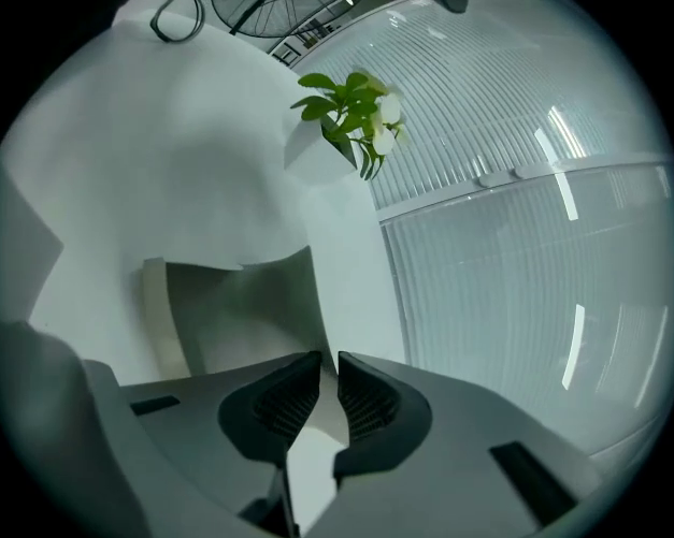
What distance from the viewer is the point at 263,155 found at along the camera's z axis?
16.3cm

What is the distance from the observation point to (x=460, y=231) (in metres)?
0.335

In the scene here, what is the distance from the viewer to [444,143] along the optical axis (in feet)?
1.075

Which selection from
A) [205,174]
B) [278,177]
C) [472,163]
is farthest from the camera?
[472,163]

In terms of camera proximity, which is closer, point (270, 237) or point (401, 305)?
point (270, 237)

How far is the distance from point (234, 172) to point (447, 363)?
595 mm

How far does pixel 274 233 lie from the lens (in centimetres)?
16.2

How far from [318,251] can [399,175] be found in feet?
1.221

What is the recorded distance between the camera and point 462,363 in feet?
1.118

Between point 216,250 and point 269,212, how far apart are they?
7.1 cm

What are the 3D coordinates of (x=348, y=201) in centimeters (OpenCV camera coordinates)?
(2.4, -13.9, 31.9)

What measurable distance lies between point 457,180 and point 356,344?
1.471 feet

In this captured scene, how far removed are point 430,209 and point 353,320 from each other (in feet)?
1.111

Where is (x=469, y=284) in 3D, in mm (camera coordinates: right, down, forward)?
(323, 36, 333)

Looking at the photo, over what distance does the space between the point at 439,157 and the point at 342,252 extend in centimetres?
39.0

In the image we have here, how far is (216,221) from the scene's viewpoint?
114 millimetres

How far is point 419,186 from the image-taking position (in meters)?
0.383

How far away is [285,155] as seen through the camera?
0.186m

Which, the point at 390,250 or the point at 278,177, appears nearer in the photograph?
the point at 278,177

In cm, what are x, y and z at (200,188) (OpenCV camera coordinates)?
(-11.4, -6.8, 10.4)

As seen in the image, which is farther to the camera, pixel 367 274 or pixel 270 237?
pixel 367 274

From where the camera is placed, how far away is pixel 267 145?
6.66 inches

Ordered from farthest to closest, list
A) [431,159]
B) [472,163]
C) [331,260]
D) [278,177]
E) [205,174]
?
1. [431,159]
2. [472,163]
3. [331,260]
4. [278,177]
5. [205,174]
